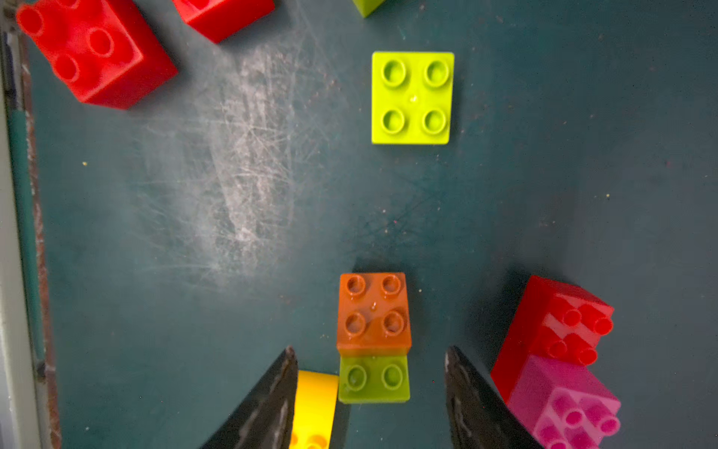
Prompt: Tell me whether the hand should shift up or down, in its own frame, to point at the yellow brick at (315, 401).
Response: Move down.

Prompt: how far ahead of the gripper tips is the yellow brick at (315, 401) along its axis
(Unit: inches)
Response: The yellow brick at (315, 401): 0.9 inches.

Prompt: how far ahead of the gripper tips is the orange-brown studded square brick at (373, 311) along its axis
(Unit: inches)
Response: The orange-brown studded square brick at (373, 311): 0.9 inches.

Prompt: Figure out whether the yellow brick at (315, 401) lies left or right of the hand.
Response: Hmm, left.

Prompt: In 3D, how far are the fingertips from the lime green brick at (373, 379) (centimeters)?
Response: About 1.8 centimeters straight-line.

